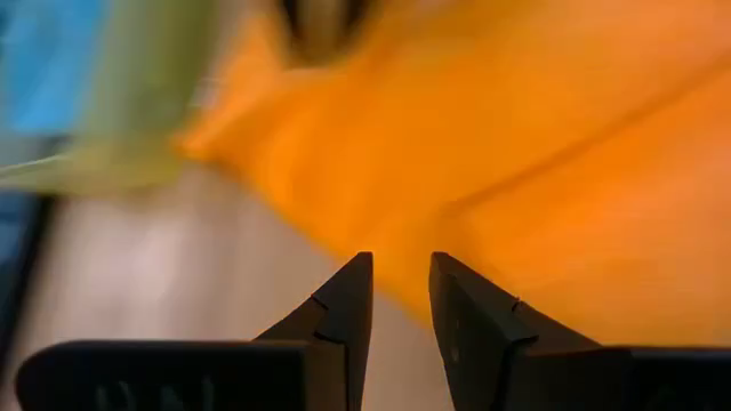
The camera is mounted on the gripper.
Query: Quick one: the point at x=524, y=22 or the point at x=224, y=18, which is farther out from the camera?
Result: The farther one is the point at x=224, y=18.
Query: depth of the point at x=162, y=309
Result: That's 229 mm.
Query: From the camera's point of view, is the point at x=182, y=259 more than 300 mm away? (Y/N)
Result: N
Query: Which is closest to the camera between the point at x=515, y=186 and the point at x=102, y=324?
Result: The point at x=515, y=186.
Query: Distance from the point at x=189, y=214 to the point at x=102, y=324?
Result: It comes to 107 mm.
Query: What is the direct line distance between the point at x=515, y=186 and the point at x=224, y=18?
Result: Around 252 mm.
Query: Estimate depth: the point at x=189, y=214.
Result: Depth: 240 mm.
